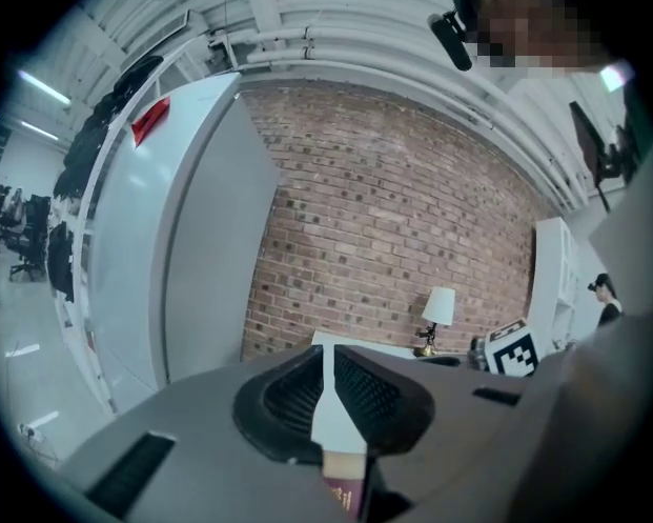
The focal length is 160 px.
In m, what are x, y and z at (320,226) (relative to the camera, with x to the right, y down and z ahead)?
(-0.033, -0.183, 0.820)

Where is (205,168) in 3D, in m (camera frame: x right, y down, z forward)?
(-0.298, -0.231, 0.303)

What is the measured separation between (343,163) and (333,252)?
0.519m

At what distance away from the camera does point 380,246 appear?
814mm

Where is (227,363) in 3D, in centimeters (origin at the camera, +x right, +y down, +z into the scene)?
(-46.7, 48.1, 59.5)

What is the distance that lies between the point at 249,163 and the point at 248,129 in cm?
11.5

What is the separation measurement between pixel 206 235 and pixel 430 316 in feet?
3.137

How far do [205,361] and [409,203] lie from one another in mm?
1208

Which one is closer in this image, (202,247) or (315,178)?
(202,247)

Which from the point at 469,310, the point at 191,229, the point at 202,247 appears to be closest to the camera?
the point at 191,229

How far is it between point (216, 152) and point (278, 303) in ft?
2.334

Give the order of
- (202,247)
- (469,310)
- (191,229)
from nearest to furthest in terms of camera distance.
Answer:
1. (191,229)
2. (202,247)
3. (469,310)

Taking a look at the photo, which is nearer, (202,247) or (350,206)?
(202,247)

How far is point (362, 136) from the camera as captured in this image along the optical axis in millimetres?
831

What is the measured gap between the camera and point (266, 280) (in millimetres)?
812

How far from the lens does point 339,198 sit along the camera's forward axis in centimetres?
82.3

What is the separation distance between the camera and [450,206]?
0.813m

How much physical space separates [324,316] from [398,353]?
43.4 cm

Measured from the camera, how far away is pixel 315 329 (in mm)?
801

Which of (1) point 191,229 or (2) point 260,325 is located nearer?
(1) point 191,229

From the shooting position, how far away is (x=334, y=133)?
0.834 metres

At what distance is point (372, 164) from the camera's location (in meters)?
0.825

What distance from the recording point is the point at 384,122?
2.732 ft
